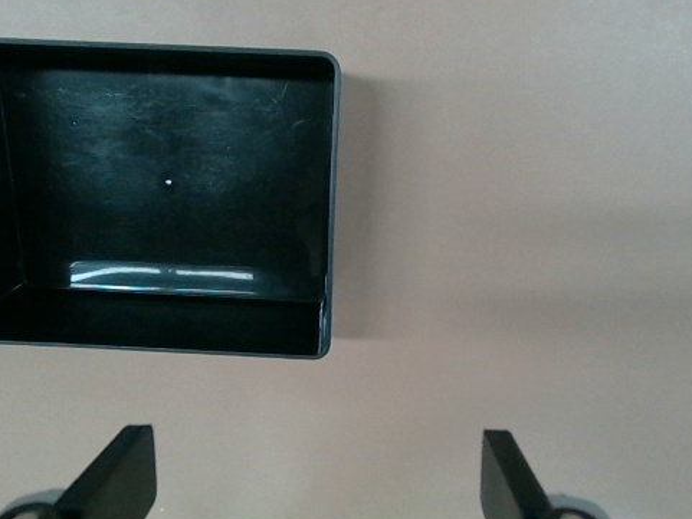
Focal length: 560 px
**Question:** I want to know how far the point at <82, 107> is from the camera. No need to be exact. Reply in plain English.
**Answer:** The camera is separated from the point at <82, 107> by 49 cm.

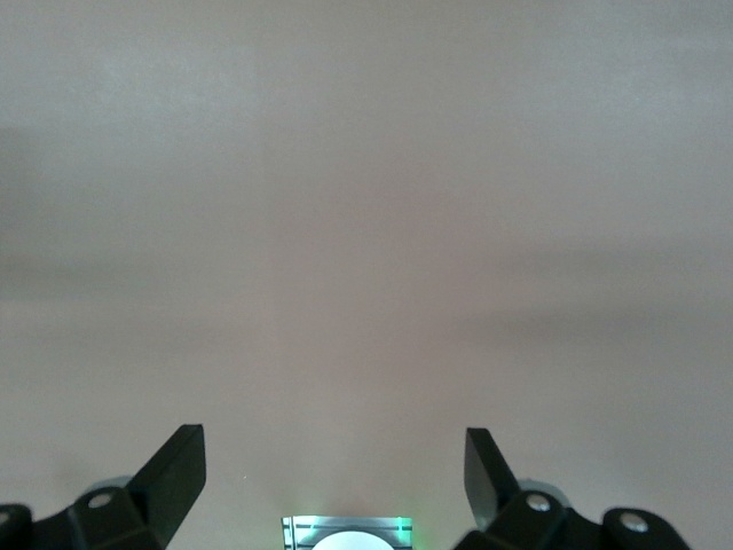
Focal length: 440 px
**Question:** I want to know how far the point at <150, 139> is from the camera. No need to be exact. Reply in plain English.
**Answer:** The camera is separated from the point at <150, 139> by 52 cm.

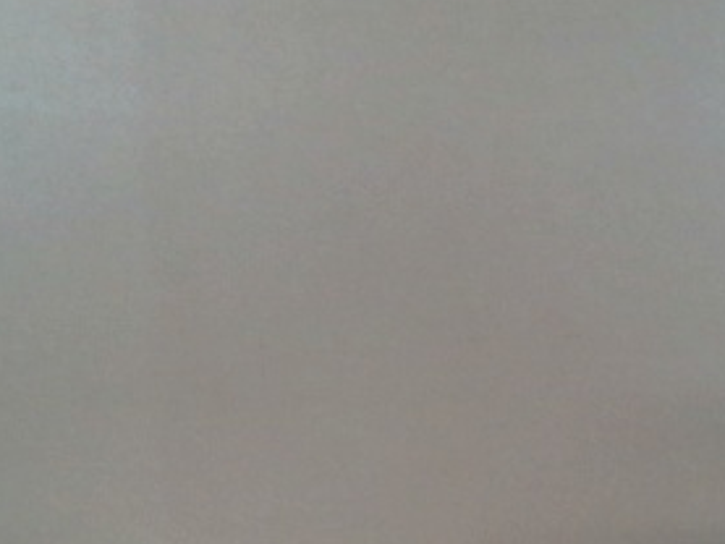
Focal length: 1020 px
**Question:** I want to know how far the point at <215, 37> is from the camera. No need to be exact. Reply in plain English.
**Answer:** The camera is separated from the point at <215, 37> by 53 cm.

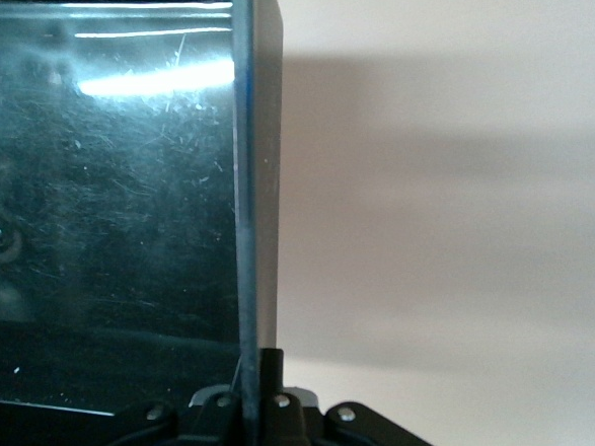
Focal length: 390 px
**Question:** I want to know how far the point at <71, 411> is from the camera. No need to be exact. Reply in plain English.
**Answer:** The camera is separated from the point at <71, 411> by 24 cm.

